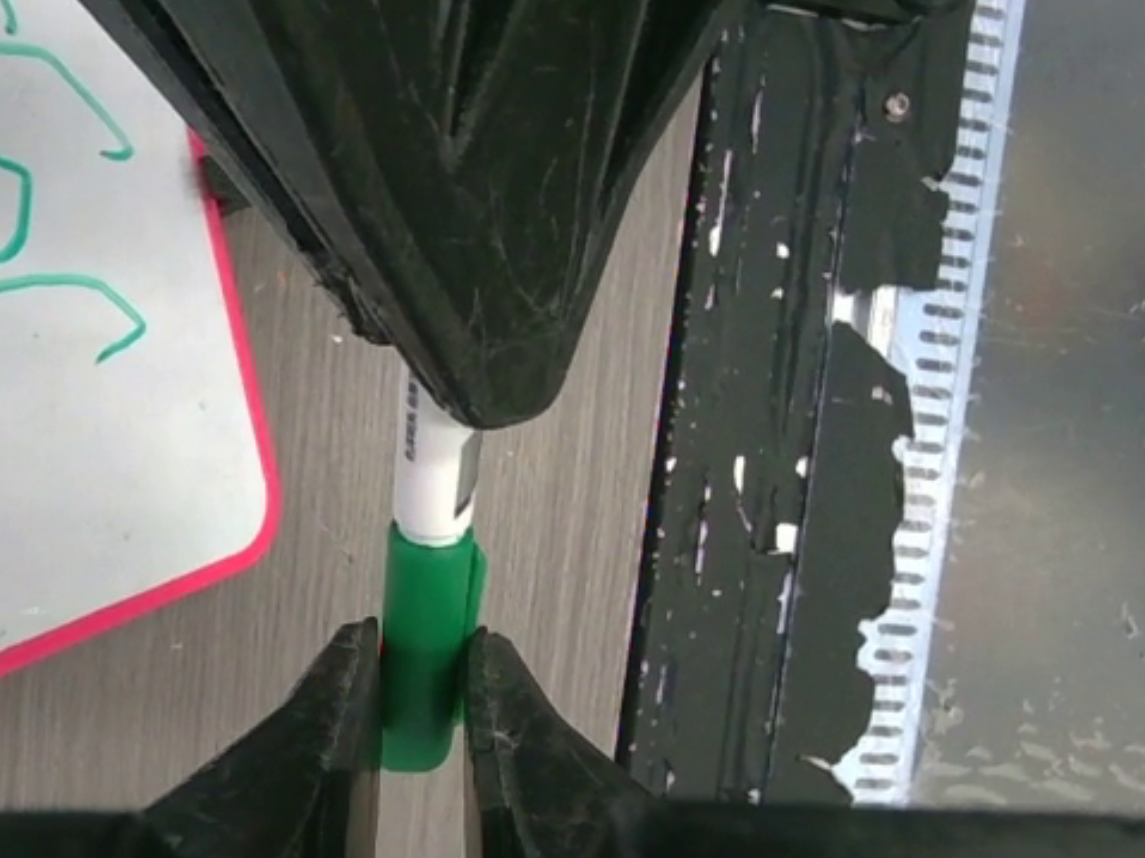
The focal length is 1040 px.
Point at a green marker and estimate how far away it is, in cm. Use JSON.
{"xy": [436, 570], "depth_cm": 12.8}
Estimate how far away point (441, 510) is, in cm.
12.2
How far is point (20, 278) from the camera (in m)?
0.282
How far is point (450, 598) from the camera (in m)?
0.131
